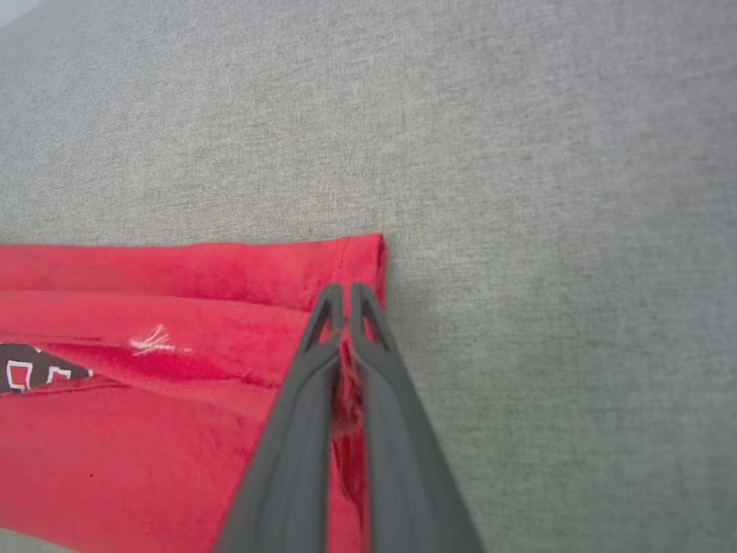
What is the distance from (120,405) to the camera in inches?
6.56

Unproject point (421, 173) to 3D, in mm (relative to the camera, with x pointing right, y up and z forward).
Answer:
(21, 41, 150)

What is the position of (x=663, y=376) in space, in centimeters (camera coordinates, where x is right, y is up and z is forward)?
(9.2, -3.1, 12.0)

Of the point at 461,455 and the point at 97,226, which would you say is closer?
the point at 461,455

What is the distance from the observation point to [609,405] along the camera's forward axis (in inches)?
4.82

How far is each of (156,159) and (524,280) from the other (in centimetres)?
18.9

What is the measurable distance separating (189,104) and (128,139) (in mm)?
43

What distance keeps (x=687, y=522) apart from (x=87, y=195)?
0.297m

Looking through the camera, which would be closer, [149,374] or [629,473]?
[629,473]

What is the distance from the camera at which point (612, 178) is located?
134 mm

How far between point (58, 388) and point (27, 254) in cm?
8.2

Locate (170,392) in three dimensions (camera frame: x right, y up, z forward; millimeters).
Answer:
(-82, -48, 148)

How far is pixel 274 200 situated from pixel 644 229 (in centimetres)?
14.0

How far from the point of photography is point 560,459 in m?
0.124

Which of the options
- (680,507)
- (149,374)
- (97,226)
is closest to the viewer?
(680,507)

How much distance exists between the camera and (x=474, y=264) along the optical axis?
139 millimetres

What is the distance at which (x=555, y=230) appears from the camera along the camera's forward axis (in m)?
0.134

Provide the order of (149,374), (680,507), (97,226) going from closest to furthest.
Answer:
(680,507) → (149,374) → (97,226)

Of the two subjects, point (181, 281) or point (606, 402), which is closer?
point (606, 402)

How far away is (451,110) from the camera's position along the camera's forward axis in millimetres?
154

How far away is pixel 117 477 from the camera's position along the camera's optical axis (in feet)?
0.526

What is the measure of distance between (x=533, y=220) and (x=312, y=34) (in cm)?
14.3

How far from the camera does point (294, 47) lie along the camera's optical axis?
18.5cm
